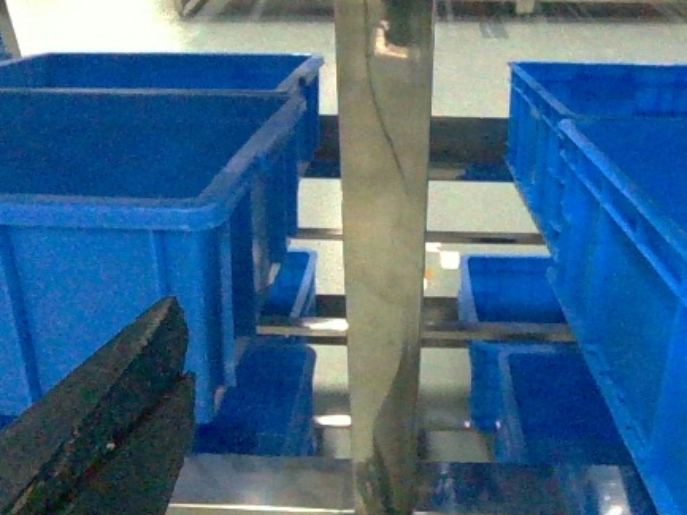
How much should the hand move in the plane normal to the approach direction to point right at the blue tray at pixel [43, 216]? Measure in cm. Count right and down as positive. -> -22.4, 14.7
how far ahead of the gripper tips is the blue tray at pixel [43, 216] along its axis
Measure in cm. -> 24.6
